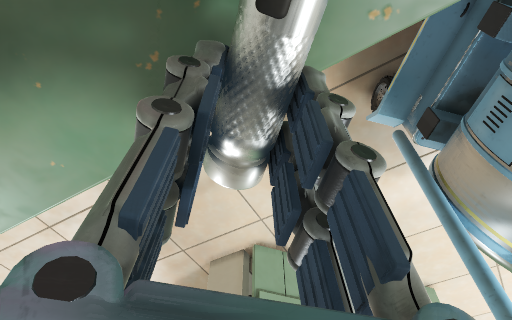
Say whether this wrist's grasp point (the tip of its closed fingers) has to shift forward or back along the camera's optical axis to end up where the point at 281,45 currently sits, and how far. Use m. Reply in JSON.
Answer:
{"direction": "back", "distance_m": 0.026}

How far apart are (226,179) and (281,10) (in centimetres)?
7.7

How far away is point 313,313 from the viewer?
5.9 centimetres

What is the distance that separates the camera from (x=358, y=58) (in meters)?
1.084

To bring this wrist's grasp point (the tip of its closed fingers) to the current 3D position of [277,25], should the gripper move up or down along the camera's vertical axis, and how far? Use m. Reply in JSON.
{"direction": "up", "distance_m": 0.030}

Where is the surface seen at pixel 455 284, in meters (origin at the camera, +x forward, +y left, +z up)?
(1.773, -0.991, -0.618)

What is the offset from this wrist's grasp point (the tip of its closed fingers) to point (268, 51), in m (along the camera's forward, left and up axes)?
(-0.025, -0.007, 0.023)

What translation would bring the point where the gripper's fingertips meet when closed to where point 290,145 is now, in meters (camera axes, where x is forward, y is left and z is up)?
(0.003, -0.018, -0.008)

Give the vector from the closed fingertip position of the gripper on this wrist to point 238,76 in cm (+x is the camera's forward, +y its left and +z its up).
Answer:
(-1.5, 0.4, 1.7)

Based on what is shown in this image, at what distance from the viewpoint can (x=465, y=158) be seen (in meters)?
0.716

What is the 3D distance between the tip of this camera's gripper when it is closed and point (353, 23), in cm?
8.9

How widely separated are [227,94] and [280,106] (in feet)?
0.070

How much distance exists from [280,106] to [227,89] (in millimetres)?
22

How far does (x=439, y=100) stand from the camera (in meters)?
0.902

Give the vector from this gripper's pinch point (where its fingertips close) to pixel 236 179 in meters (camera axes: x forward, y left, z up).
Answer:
(0.011, 0.006, -0.023)

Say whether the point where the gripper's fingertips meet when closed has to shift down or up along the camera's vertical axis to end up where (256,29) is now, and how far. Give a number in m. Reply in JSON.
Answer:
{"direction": "up", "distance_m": 0.030}

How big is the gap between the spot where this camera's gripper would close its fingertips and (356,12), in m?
0.090

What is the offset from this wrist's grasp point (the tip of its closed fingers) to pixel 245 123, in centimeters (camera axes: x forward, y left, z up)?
(-0.7, 0.1, 0.0)

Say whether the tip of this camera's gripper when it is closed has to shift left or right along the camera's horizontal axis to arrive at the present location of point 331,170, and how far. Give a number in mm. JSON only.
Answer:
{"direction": "right", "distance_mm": 25}

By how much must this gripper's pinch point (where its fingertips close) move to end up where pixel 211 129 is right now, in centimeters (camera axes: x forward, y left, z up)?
(0.8, 1.7, -0.1)
